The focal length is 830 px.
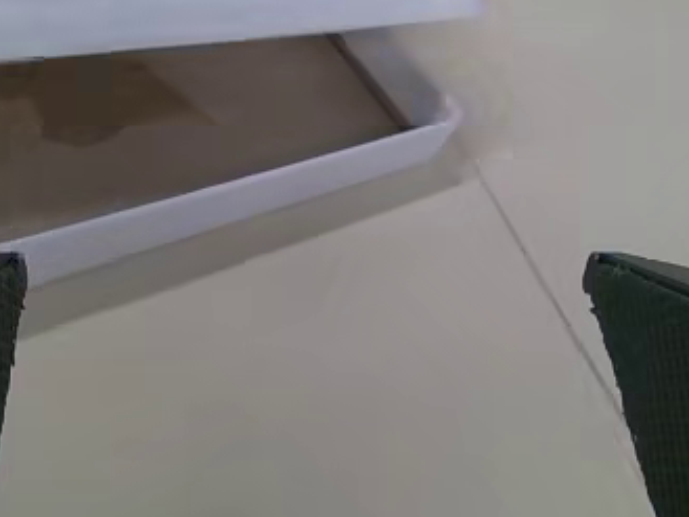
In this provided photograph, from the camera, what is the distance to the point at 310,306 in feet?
0.669

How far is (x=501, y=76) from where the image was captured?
0.295m

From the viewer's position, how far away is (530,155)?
277 millimetres

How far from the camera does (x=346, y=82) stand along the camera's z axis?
0.258 meters

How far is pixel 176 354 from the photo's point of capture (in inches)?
7.06

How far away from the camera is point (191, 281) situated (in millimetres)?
192

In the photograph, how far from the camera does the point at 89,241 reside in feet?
0.580

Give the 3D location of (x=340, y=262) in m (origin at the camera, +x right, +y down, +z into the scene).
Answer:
(-0.002, 0.001, 0.216)

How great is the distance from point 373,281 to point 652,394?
12.9 cm

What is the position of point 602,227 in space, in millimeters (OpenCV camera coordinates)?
(80, -10, 272)

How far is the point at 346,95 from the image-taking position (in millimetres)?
255

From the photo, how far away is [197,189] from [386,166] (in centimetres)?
5.8

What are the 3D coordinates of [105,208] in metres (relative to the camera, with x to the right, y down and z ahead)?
(-0.057, -0.012, 0.192)

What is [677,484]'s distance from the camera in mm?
86
